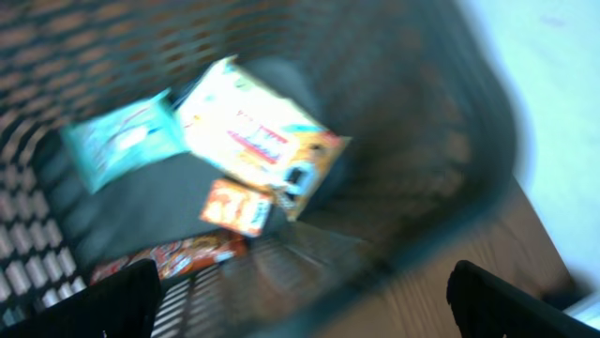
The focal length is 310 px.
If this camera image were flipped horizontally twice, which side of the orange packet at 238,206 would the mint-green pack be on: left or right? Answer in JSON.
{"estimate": "left"}

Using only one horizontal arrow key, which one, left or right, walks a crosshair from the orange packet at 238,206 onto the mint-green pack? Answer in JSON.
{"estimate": "left"}

